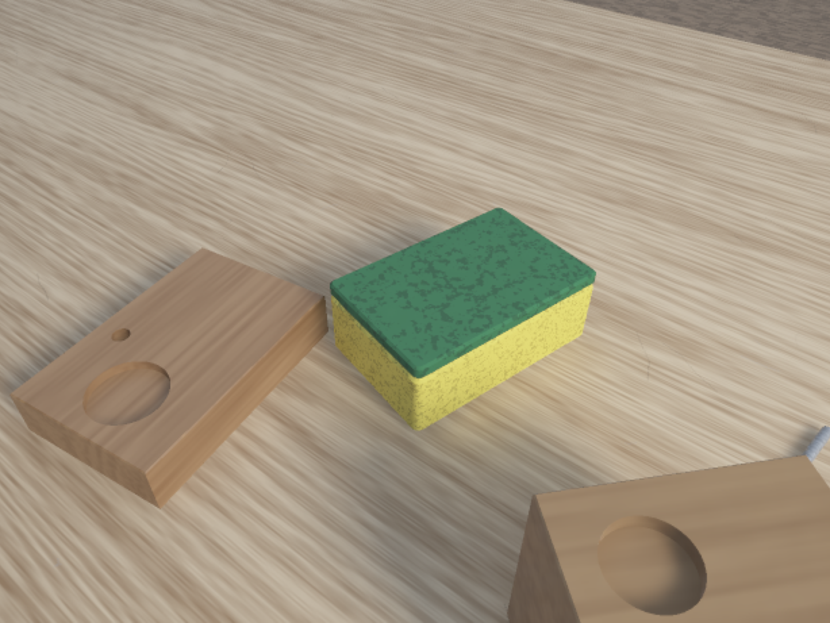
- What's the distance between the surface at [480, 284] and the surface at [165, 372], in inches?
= 4.9
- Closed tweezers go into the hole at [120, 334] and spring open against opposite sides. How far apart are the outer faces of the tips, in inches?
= 0.3
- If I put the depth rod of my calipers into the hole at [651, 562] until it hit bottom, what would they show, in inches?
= 0.2
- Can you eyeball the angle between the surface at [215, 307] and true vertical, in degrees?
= 90
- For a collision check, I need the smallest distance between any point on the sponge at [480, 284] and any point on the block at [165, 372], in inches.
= 0.3
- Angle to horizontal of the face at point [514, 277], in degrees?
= 0
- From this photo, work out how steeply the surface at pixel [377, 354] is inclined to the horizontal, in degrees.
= 89
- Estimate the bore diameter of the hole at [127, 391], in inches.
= 1.2
